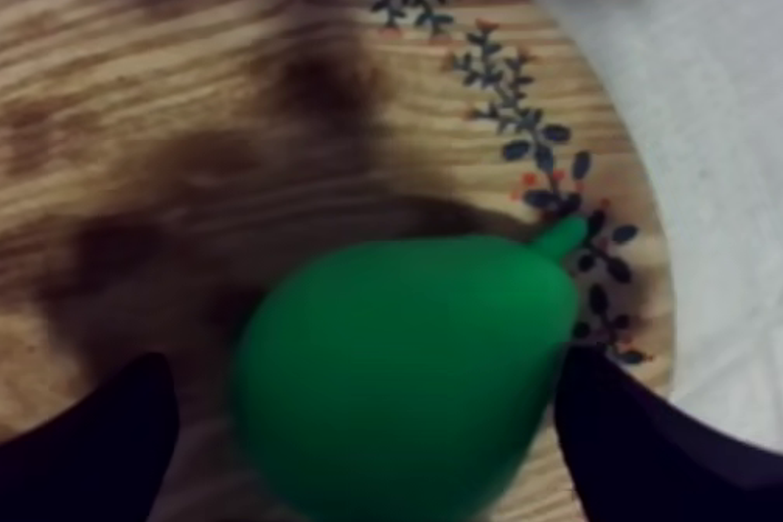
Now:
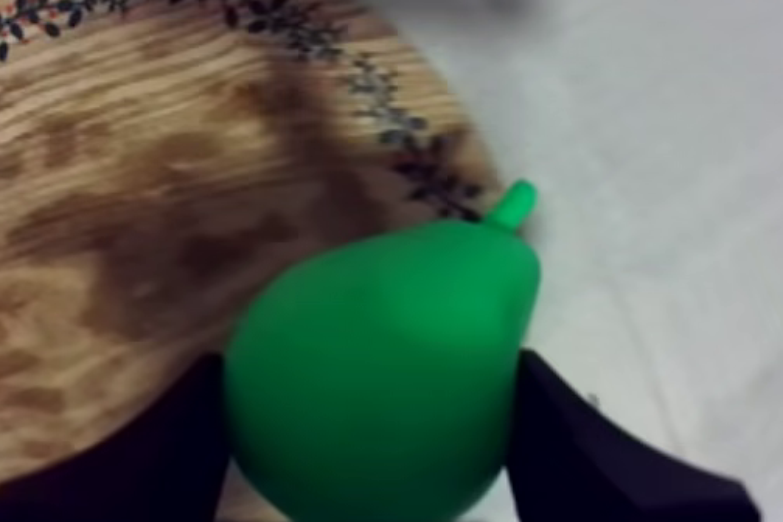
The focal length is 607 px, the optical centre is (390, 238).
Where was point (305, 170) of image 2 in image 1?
[389, 193]
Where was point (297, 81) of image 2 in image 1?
[384, 60]
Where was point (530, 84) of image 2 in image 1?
[696, 85]
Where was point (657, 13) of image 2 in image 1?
out of view
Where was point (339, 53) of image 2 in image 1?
[447, 22]
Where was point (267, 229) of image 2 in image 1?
hidden
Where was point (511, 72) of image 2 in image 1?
[675, 66]
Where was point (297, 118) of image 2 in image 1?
[381, 116]
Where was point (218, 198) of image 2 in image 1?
[258, 229]
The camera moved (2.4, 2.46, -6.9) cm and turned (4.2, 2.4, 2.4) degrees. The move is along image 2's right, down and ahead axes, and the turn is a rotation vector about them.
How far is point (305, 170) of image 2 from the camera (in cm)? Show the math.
Match in image 1: (389, 193)
Lens distortion: small
Without the rotation = (389, 193) rotated by (-4.2, -2.4, -2.4) degrees = (363, 238)
Shift in y = 238 - 170 = 68 px
Pixels from centre = 238 - 238 = 0 px
Depth = (focal length × move down - pixels from centre × move ahead) / shift = (607 × 2.46 - 0 × (-6.9)) / 68 = (1493.22 - 0) / 68 = 1493.22 / 68 = 22.0 cm
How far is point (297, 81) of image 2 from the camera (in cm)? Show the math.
Match in image 1: (384, 60)
Lens distortion: small
Without the rotation = (384, 60) rotated by (-4.2, -2.4, -2.4) degrees = (352, 108)
Shift in x = 352 - 297 = 55 px
Pixels from centre = 352 - 390 = -38 px
Depth = (focal length × move right - pixels from centre × move ahead) / shift = (607 × 2.4 - (-38) × (-6.9)) / 55 = (1456.8 - 262.2) / 55 = 1194.6 / 55 = 21.7 cm
